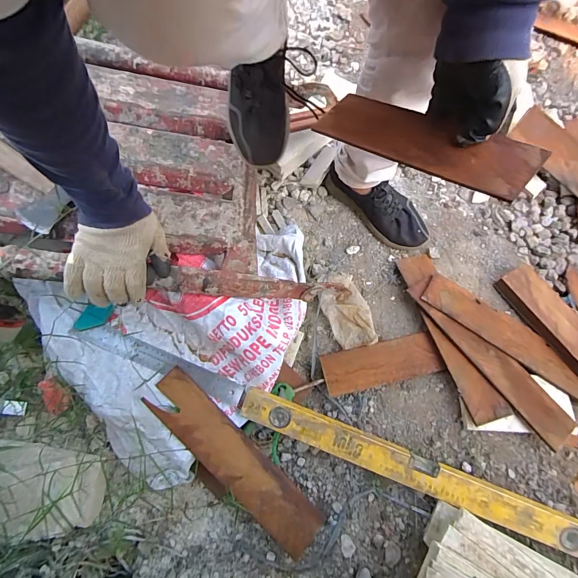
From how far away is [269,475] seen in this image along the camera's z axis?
0.598 meters

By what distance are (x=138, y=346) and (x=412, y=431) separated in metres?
0.508

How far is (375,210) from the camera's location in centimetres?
75.9

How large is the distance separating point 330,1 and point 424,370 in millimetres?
1060

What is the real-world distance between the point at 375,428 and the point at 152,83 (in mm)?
759

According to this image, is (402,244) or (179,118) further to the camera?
(402,244)

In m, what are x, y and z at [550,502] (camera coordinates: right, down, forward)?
(0.433, 0.353, 0.593)

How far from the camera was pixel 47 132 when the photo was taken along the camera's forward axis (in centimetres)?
31.6

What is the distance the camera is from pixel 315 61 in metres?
0.962

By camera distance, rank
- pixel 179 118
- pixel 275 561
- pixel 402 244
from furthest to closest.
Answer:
1. pixel 402 244
2. pixel 179 118
3. pixel 275 561

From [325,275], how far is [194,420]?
1.244ft

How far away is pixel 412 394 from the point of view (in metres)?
0.663

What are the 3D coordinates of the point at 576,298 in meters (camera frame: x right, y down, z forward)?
(0.582, 0.018, 0.725)

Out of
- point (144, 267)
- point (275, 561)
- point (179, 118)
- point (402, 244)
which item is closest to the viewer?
point (144, 267)

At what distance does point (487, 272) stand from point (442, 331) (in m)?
0.190

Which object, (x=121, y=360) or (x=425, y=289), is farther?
(x=425, y=289)

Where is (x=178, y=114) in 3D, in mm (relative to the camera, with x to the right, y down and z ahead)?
(-201, -318, 651)

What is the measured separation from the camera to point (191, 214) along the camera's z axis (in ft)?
1.934

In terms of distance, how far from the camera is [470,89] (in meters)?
0.348

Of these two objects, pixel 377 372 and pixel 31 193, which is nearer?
pixel 31 193

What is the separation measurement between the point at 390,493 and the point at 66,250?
712mm

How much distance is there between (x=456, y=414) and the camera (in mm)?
640

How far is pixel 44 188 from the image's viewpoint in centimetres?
52.7
